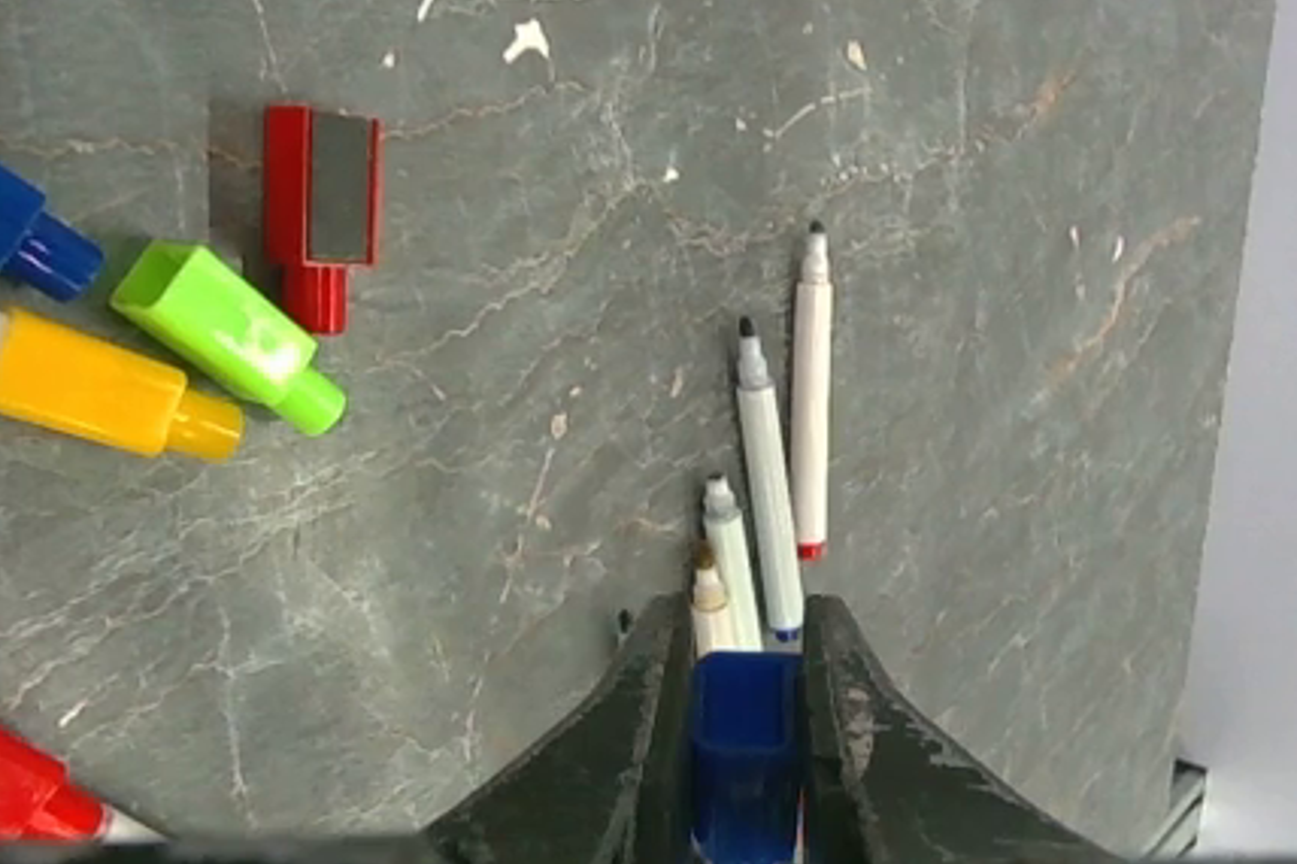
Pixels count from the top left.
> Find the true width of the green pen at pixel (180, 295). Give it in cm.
1.3
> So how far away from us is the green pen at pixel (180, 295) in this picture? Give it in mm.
158
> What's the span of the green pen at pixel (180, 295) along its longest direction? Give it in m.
0.036
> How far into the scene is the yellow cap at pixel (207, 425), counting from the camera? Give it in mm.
167
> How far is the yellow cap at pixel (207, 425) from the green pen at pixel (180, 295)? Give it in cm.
1.9
